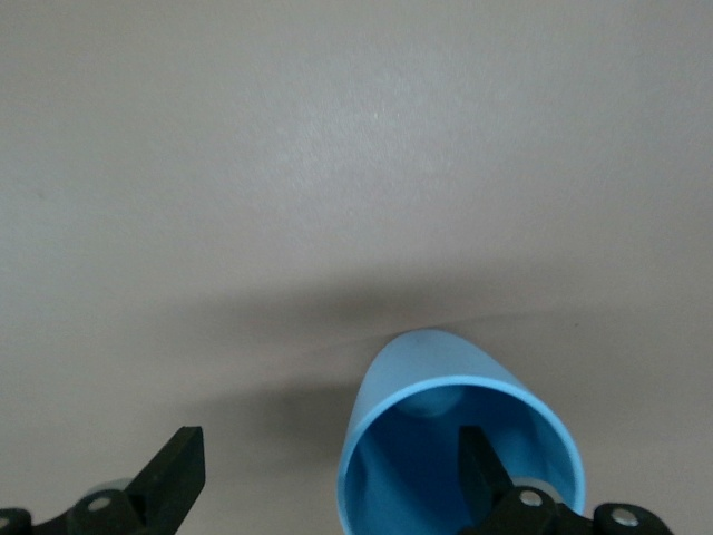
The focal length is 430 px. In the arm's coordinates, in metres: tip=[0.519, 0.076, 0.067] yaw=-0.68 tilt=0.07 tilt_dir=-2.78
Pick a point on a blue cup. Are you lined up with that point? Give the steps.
Blue cup: pixel (429, 385)
Going straight down, the gripper lands at: (344, 376)
Error right in the image ≈ 0.034 m
Error up in the image ≈ 0.031 m, after correcting for the viewing angle (in raw pixels, the point is below the landing spot)
Image right, in the arm's axes = (cos(yaw), sin(yaw)) = (cos(-0.68), sin(-0.68)) = (0.778, -0.629)
Image up, in the arm's axes = (-sin(yaw), cos(yaw)) = (0.629, 0.778)
Move = error right × image right + error up × image up = 0.034 × (0.778, -0.629) + 0.031 × (0.629, 0.778) = (0.046, 0.003) m
Goal = tip + move = (0.519, 0.076) + (0.046, 0.003) = (0.565, 0.079) m
Distance to move = √(0.046² + 0.003²) = 0.046 m
Lined up (within 0.02 m)? 0.046 ≥ 0.02, so no
